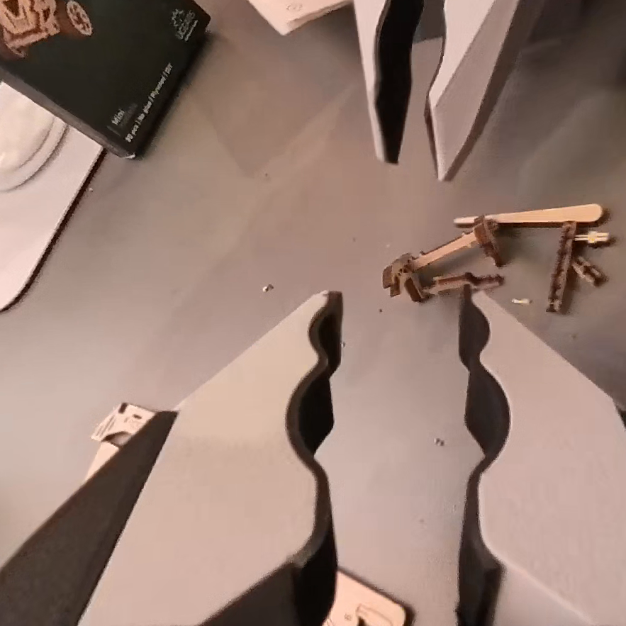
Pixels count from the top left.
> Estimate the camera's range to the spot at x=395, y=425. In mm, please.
199 mm.
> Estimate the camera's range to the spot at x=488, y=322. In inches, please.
4.4 in.
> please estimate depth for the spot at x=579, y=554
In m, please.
0.064 m.
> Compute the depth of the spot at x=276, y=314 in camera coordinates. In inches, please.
9.9 in.
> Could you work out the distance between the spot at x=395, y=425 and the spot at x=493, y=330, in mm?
96 mm.
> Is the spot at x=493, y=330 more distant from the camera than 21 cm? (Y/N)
N.
